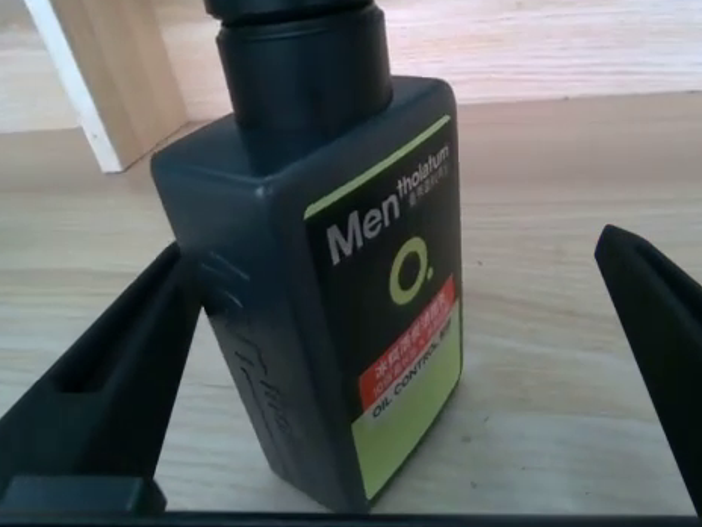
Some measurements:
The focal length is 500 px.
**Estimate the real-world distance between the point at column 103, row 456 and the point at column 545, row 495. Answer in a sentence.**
distance from the point at column 103, row 456 to the point at column 545, row 495 is roughly 117 millimetres

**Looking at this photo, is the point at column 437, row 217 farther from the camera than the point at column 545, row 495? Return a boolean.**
False

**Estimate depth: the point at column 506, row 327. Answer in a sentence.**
From the viewpoint of this photo, the point at column 506, row 327 is 187 millimetres away.

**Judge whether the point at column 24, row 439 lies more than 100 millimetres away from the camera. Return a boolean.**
False

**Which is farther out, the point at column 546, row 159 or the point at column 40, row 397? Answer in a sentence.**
Looking at the point at column 546, row 159 and the point at column 40, row 397, the one further back is the point at column 546, row 159.

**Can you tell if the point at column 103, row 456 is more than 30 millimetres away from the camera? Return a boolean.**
True

